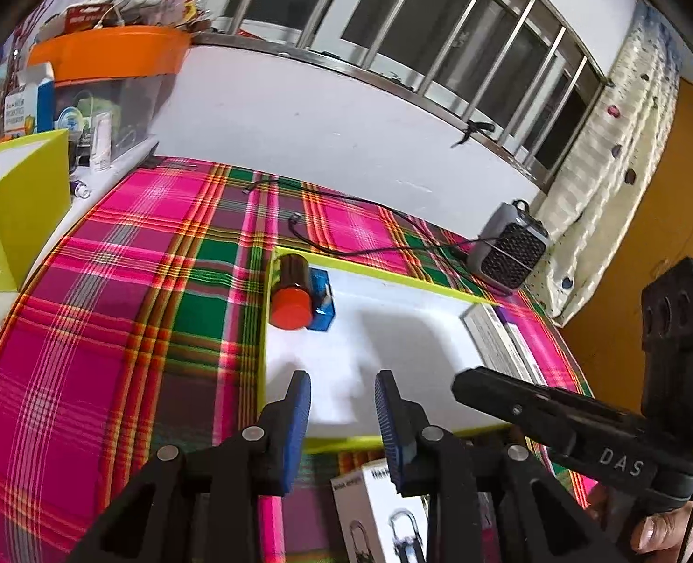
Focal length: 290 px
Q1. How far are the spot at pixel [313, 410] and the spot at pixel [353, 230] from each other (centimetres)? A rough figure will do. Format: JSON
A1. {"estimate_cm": 26}

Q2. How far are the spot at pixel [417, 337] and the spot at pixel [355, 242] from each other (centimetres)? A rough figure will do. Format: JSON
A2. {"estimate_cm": 15}

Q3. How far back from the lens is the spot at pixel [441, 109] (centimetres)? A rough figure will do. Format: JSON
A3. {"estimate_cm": 56}

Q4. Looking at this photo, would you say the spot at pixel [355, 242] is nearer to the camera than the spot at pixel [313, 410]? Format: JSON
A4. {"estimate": false}

